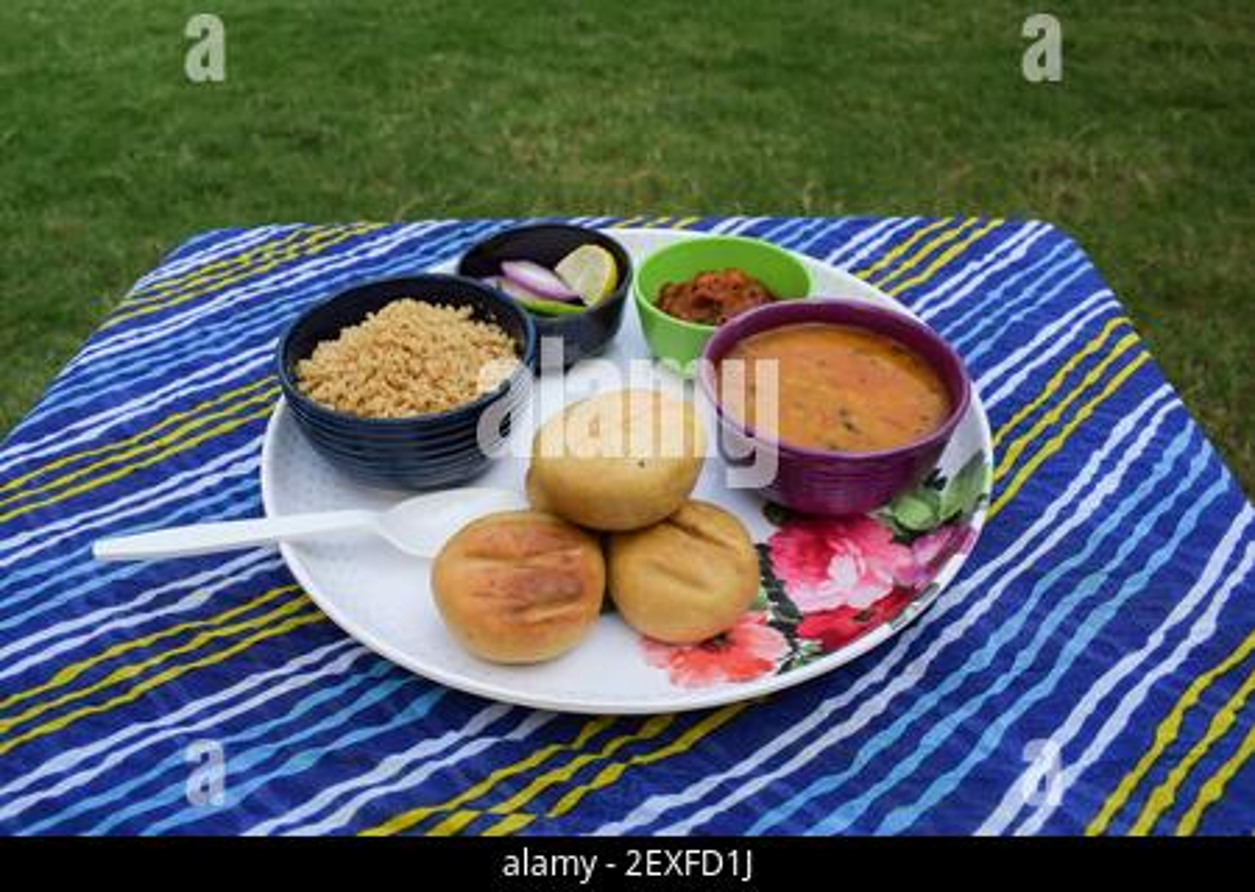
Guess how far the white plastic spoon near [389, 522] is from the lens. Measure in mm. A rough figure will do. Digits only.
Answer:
649
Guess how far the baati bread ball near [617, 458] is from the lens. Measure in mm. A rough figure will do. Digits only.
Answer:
607
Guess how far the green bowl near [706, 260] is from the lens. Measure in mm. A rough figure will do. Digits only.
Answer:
789
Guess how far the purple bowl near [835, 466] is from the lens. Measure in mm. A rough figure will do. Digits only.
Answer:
632
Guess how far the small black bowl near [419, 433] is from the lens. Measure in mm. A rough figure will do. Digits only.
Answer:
650
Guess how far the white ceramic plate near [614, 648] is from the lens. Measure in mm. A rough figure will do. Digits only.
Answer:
613
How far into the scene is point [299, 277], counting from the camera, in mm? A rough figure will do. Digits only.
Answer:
855
